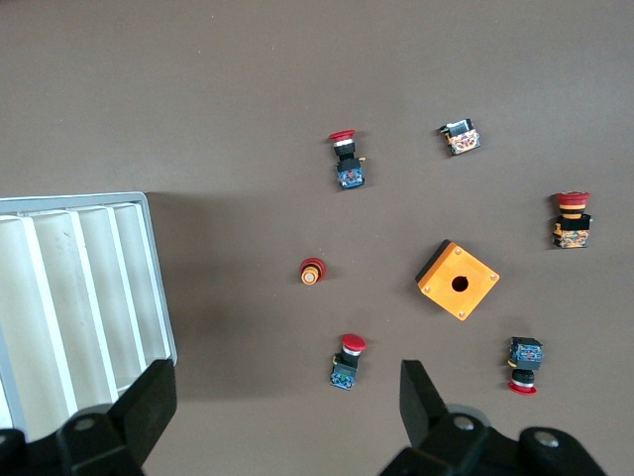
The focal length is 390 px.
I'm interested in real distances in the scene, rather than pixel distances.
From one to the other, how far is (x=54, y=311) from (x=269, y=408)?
357mm

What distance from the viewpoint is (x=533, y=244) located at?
543 mm

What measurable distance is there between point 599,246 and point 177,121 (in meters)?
0.630

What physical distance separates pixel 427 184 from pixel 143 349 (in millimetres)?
464

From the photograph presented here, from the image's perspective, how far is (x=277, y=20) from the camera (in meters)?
0.527

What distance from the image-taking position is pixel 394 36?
0.516 meters

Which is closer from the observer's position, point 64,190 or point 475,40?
point 475,40

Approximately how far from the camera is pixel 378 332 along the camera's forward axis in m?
0.586

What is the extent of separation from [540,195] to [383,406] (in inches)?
15.38

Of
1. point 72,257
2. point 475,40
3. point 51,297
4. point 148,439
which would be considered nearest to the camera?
point 148,439

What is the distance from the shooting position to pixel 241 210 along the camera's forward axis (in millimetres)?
576

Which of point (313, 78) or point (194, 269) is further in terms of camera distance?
point (194, 269)

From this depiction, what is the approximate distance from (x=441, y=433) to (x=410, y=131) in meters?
0.486

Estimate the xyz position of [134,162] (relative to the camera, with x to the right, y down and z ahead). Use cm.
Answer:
(-28.1, -12.2, 57.9)

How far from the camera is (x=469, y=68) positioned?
1.685ft

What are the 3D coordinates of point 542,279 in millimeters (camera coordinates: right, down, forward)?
(321, 52, 550)

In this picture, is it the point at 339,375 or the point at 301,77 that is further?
the point at 339,375

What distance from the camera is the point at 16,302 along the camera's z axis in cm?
37.2

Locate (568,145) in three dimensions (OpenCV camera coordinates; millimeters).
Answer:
(337, -133, 517)

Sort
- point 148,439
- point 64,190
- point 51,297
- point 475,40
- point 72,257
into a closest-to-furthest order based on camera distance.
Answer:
point 148,439
point 51,297
point 72,257
point 475,40
point 64,190

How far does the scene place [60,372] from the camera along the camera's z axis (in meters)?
0.403

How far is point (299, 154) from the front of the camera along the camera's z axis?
55.4 centimetres

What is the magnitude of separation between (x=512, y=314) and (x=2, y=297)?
0.620 m
